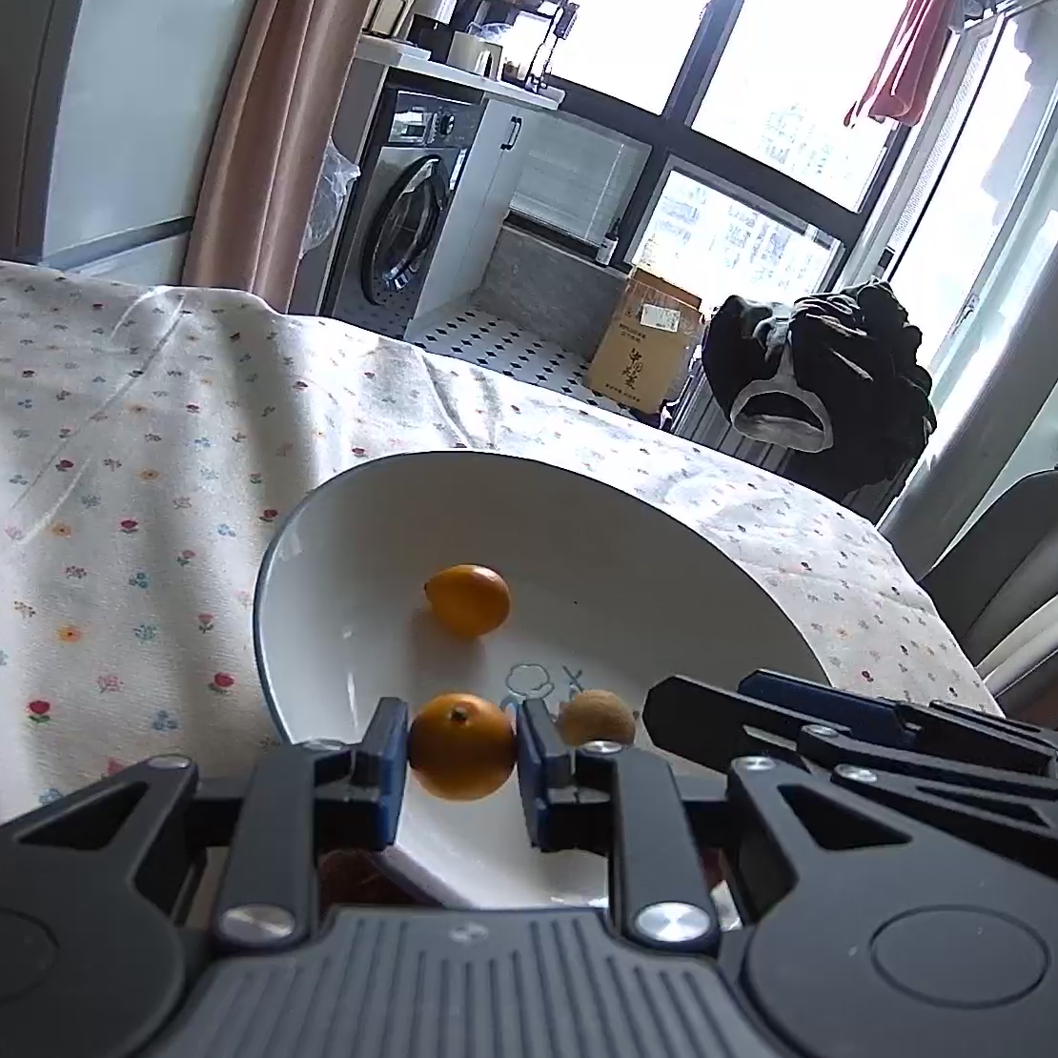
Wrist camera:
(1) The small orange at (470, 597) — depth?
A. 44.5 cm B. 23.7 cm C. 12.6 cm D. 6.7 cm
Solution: B. 23.7 cm
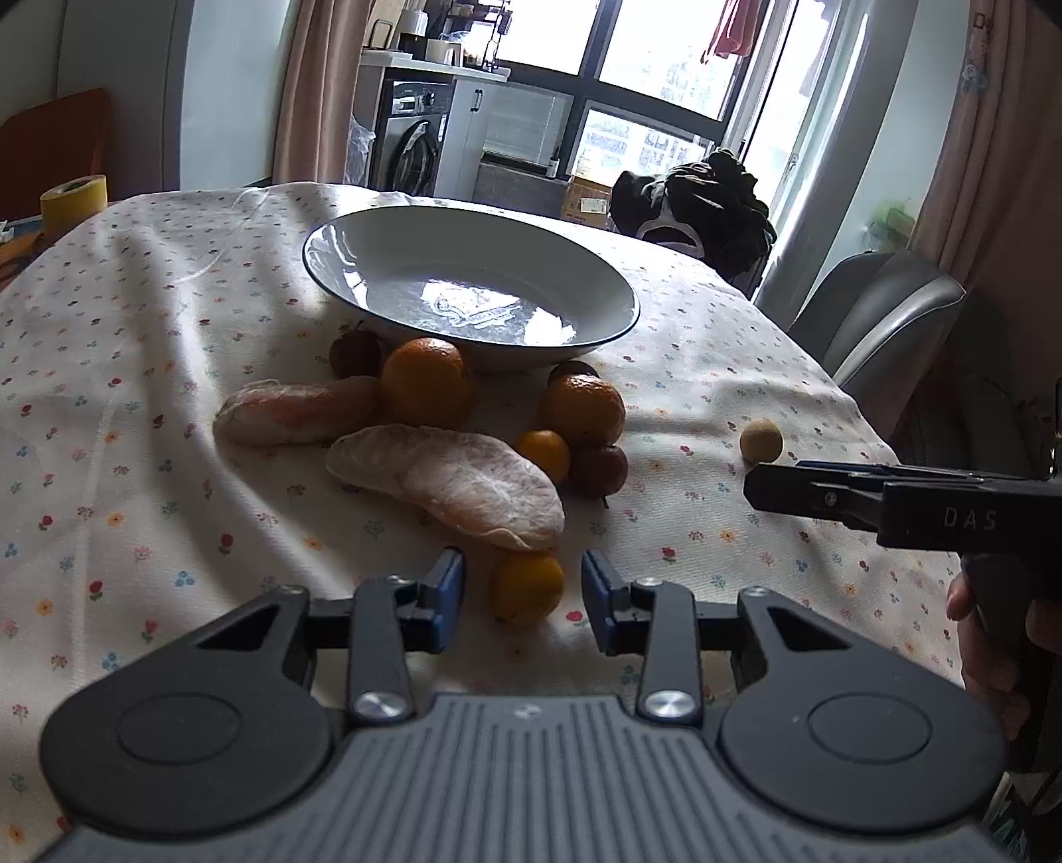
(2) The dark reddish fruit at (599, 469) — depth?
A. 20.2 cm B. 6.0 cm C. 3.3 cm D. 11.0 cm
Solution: A. 20.2 cm
